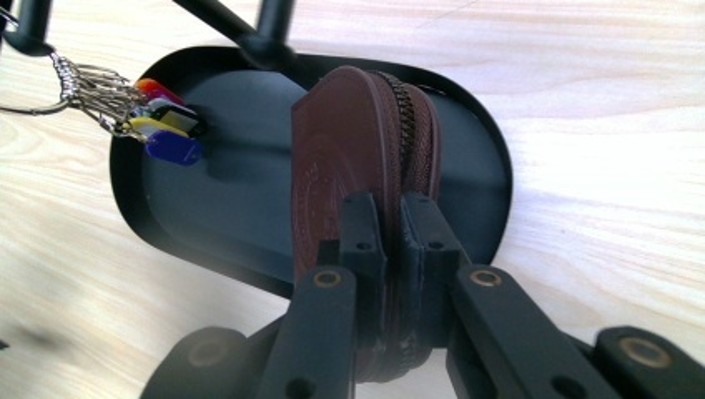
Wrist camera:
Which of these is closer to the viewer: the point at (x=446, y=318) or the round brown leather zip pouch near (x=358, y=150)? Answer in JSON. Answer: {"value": "point at (x=446, y=318)"}
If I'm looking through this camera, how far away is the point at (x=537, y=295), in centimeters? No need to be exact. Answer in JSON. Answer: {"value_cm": 20}
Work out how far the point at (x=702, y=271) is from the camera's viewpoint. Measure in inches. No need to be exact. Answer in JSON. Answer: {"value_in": 7}
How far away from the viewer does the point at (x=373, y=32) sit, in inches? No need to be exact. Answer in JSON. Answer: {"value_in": 10}
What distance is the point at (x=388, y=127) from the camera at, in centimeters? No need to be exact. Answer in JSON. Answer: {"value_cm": 11}
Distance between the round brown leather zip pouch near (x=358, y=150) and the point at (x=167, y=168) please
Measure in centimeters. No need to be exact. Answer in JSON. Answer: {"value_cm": 24}
